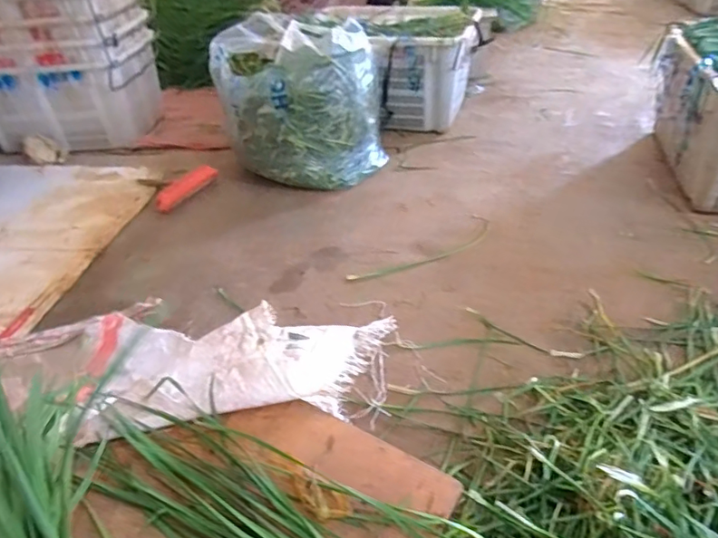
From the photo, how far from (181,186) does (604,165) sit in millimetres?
1443

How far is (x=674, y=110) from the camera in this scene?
165.5cm

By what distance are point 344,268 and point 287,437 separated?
85.9 centimetres

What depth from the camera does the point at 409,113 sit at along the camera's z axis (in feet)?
6.879

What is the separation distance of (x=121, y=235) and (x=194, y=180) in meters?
0.315

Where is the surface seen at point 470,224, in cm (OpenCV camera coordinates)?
(32.5, -13.0, 156.7)

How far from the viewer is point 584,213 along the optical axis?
62.59 inches

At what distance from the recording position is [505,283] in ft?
4.416

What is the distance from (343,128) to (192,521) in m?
1.399

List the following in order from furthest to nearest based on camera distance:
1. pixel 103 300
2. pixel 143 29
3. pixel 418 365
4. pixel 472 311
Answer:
pixel 143 29, pixel 103 300, pixel 472 311, pixel 418 365

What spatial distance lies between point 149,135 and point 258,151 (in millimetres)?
876

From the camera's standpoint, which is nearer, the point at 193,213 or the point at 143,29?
the point at 193,213

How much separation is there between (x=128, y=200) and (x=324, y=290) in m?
0.941

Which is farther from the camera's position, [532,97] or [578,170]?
[532,97]

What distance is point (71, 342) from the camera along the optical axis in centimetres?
127.9

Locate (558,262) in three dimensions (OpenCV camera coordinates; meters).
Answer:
(0.521, -0.017, 1.408)

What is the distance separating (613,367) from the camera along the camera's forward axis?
110.8cm

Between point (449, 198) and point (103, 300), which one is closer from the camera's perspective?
point (103, 300)

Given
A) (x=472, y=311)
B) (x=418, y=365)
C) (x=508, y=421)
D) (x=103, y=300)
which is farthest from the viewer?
(x=103, y=300)

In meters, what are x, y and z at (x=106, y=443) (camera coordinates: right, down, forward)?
(-0.296, 0.204, 0.608)

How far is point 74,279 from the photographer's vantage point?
5.072 feet

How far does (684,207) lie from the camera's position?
5.187 feet

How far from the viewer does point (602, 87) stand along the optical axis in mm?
2461
